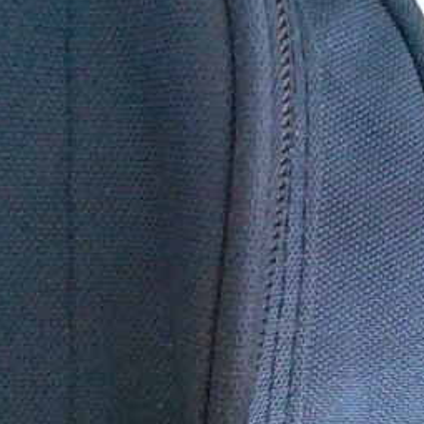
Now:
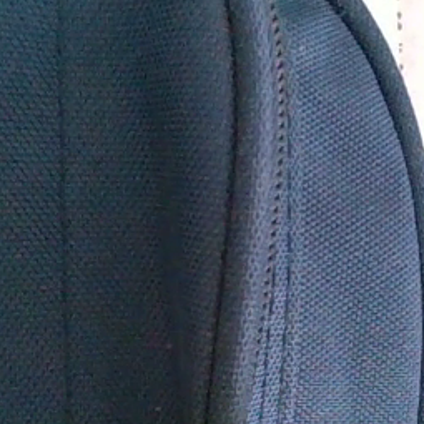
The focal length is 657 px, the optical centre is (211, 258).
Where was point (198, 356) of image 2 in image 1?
on the gripper
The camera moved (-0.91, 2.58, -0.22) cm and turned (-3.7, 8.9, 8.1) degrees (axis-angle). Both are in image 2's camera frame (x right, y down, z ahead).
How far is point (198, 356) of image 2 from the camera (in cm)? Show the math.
Match in image 1: it moves with the camera, so can't triangulate
Depth ~ 8.3 cm
